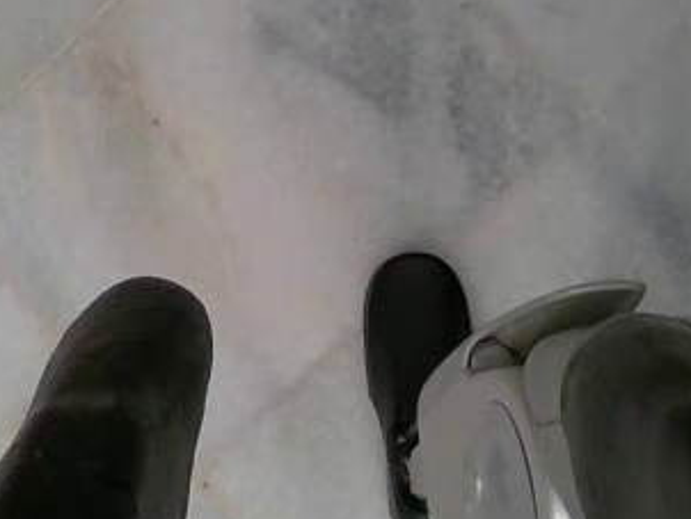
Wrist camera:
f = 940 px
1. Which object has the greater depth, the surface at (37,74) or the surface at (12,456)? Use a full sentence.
For the surface at (37,74) versus the surface at (12,456), the deeper object is the surface at (37,74).
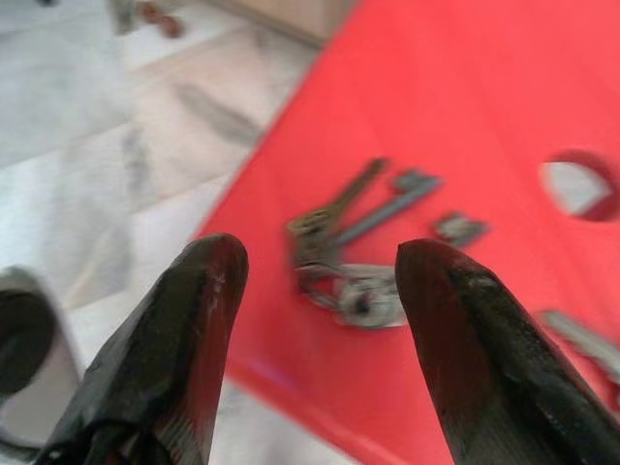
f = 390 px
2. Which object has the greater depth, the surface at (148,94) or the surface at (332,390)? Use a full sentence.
For the surface at (148,94) versus the surface at (332,390), the deeper object is the surface at (148,94).
